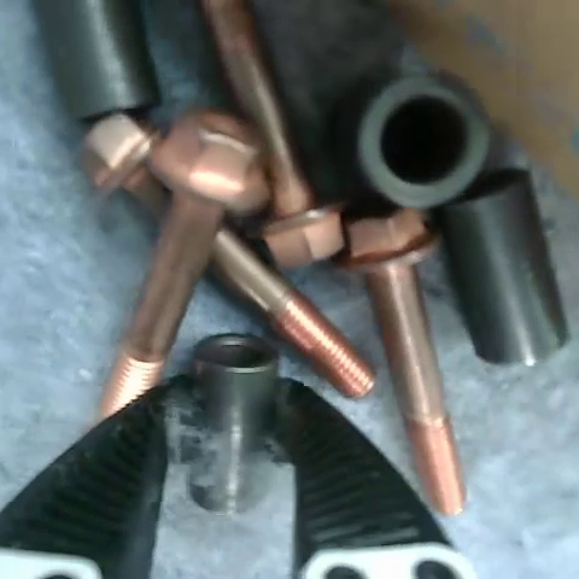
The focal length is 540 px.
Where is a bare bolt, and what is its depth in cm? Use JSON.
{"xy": [303, 235], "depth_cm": 9.6}
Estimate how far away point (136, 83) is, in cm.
8.9
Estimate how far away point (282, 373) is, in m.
0.122
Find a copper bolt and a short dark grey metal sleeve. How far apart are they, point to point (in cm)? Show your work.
Copper bolt: pixel (389, 246), depth ≈ 9.8 cm
Short dark grey metal sleeve: pixel (501, 268), depth ≈ 9.8 cm
Gap across the image ≈ 2.1 cm
Depth gap = 9.8 - 9.8 = 0.0 cm
Straight-line distance = √(gap across the image² + depth gap²) = √(2.1² + 0.0²) = 2.1 cm
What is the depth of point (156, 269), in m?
0.097
